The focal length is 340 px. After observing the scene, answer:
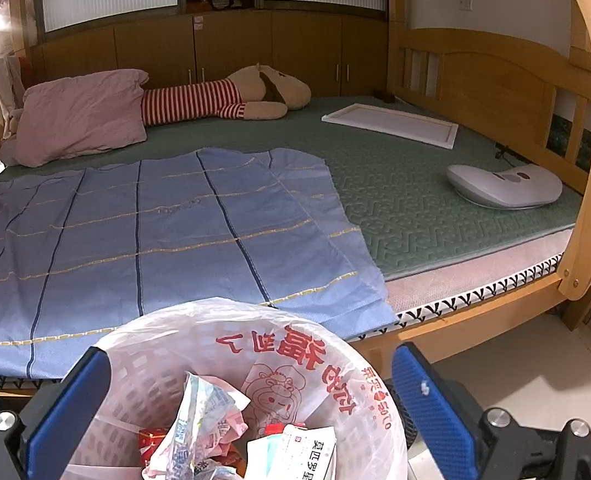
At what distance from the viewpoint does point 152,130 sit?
44.99 inches

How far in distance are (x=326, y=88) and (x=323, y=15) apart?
408mm

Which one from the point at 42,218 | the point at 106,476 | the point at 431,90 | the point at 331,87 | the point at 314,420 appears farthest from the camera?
the point at 331,87

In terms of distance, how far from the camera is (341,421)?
0.949 ft

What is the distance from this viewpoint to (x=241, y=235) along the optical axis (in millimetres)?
552

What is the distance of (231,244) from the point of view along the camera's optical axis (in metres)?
0.528

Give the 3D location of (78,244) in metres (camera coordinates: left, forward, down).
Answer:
(0.386, 0.515, 0.006)

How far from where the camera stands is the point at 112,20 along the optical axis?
121.3cm

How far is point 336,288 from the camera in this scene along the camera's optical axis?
17.67 inches

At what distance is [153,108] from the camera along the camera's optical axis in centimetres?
114.5

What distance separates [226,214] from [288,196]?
127 millimetres

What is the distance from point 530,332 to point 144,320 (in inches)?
41.62

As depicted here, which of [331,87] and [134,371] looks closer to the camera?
[134,371]

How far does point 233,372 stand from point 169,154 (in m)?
0.743

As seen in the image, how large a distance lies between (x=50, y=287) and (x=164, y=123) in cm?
94.2

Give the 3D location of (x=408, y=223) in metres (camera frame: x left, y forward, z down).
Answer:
(-0.213, 0.611, -0.032)

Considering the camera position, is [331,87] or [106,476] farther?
[331,87]

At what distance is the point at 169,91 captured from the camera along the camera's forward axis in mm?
1193

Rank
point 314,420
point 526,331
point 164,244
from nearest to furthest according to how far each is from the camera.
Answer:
point 314,420
point 164,244
point 526,331

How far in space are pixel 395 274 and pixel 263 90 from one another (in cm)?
103.2

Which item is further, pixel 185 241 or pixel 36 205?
pixel 36 205

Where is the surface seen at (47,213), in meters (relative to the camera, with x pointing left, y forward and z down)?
(0.549, 0.607, -0.065)

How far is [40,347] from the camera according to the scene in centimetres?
32.4
